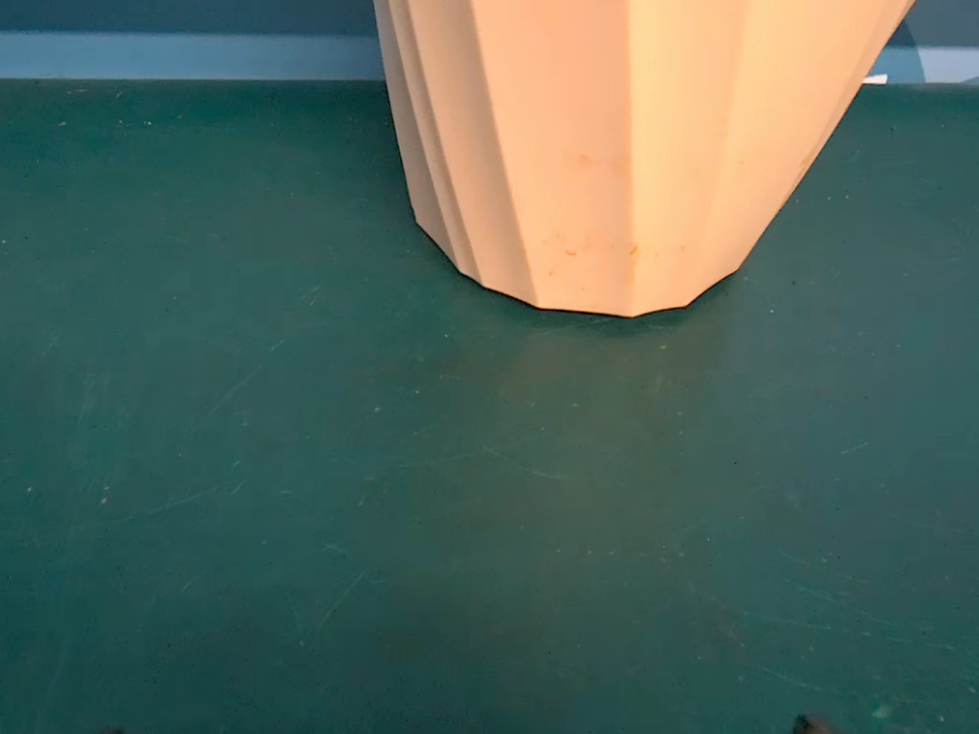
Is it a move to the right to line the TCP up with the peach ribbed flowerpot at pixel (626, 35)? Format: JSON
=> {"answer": true}
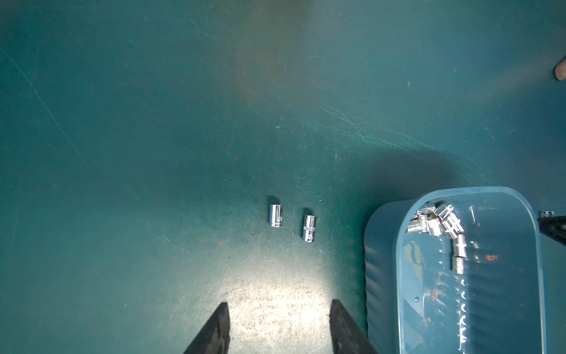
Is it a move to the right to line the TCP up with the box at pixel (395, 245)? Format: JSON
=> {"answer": true}
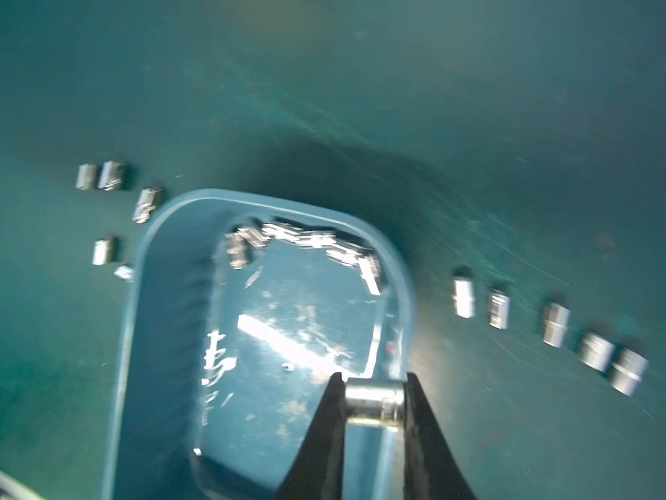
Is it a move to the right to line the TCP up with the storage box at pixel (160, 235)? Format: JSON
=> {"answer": false}
